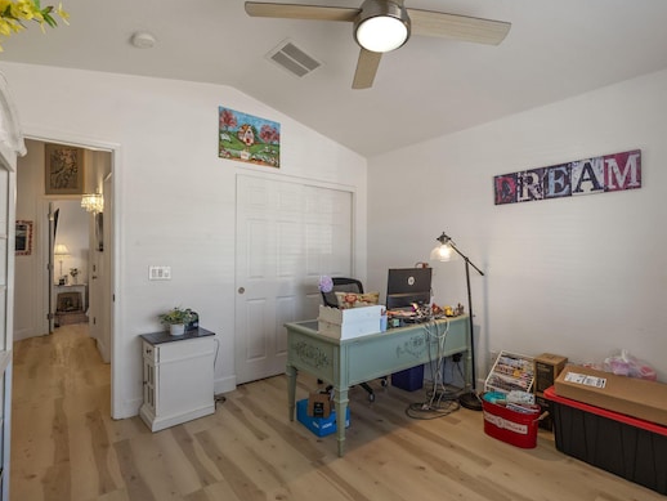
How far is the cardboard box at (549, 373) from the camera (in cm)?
255.7
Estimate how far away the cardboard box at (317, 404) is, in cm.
251.4
